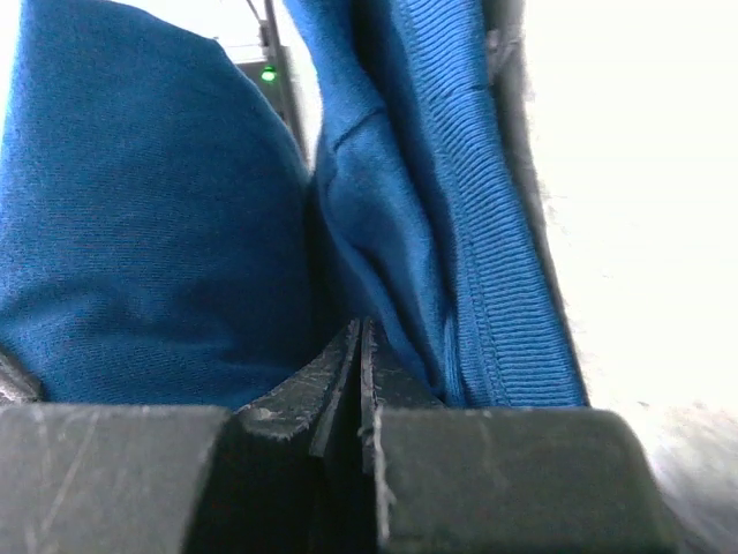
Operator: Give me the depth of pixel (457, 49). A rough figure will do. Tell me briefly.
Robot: 3 in from the camera.
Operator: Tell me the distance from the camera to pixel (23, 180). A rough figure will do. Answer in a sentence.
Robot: The depth is 4 in.
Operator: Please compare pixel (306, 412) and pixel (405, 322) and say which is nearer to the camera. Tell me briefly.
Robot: Pixel (306, 412), by the look of it.
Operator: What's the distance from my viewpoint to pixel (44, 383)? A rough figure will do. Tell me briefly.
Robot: 4 in.
